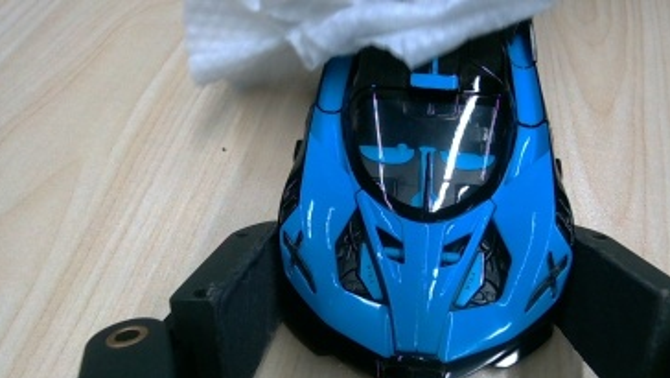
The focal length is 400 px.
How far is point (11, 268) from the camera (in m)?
0.109
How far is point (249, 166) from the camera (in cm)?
12.7
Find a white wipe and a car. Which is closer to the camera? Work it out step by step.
White wipe: pixel (256, 39), depth ≈ 10.9 cm
Car: pixel (426, 225), depth ≈ 8.1 cm
Depths: 8.1 < 10.9
Closer: car
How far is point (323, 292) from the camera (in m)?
0.079
